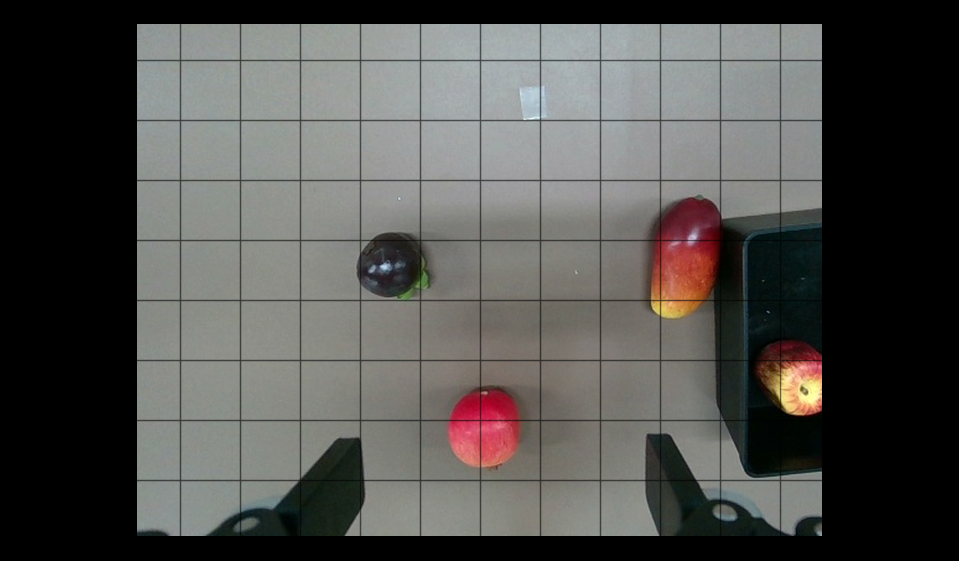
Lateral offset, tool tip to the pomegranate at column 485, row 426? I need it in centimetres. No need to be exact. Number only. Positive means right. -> -4
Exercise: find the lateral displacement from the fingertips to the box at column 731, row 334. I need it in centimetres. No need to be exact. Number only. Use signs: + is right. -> 19
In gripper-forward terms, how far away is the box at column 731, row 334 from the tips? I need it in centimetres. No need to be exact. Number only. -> 29
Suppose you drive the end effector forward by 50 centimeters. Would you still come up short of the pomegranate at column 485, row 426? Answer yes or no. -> no
